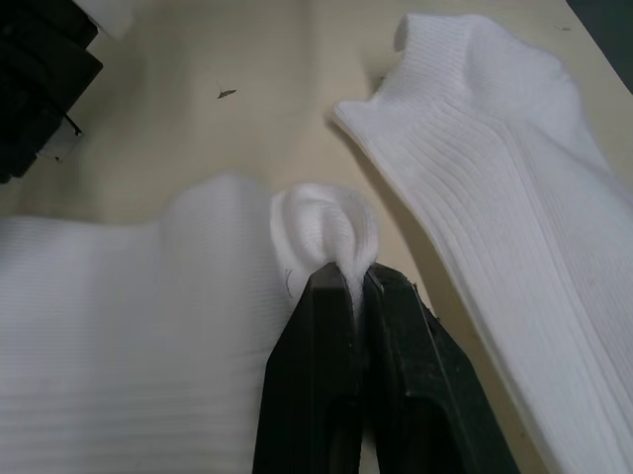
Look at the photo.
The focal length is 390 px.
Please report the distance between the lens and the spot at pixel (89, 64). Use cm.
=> 10.5 cm
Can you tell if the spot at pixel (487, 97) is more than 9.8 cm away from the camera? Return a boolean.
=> True
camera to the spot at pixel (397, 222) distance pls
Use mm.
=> 115 mm
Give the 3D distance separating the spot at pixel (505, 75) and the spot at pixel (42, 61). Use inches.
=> 5.3 in
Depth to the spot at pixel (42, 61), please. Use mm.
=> 97 mm
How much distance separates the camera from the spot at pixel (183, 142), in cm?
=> 13.7 cm
